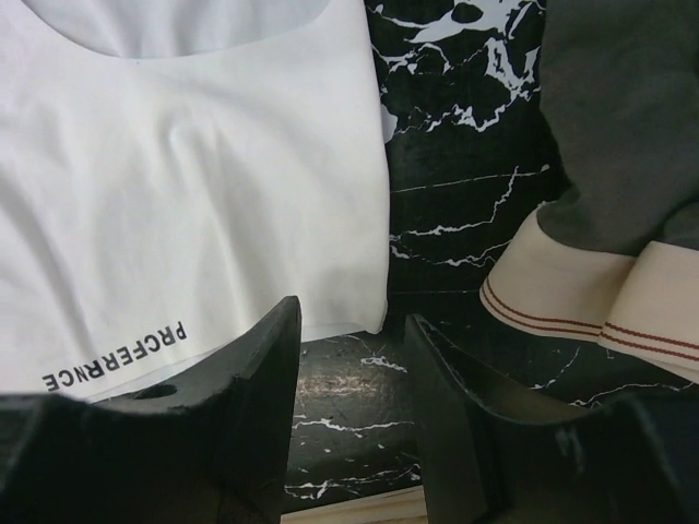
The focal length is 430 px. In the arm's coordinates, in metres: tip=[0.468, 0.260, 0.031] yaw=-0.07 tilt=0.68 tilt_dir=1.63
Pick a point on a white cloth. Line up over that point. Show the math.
White cloth: pixel (182, 190)
Where the gripper would land: (354, 307)
Gap right in the image ≈ -0.067 m
Gap up in the image ≈ 0.045 m
Image right, in the arm's axes = (cos(yaw), sin(yaw)) = (cos(-0.07), sin(-0.07)) = (0.998, -0.070)
Image up, in the arm's axes = (-sin(yaw), cos(yaw)) = (0.070, 0.998)
Move = gap right × image right + gap up × image up = -0.067 × (0.998, -0.070) + 0.045 × (0.070, 0.998) = (-0.064, 0.050) m
Goal = tip + move = (0.468, 0.260) + (-0.064, 0.050) = (0.404, 0.310) m
Distance to move = √((-0.064)² + 0.050²) = 0.081 m
Lined up before moving (within 0.02 m)? 0.081 ≥ 0.02, so no
